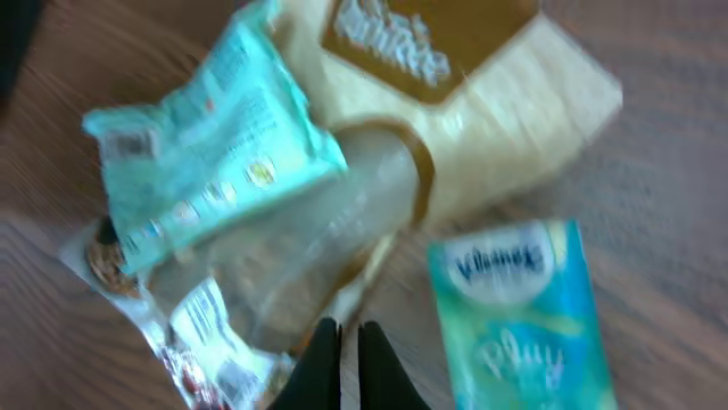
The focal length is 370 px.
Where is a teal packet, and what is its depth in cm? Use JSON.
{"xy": [509, 272], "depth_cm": 12.2}
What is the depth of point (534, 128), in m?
0.13
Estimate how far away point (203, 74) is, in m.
0.16
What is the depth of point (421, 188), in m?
0.12
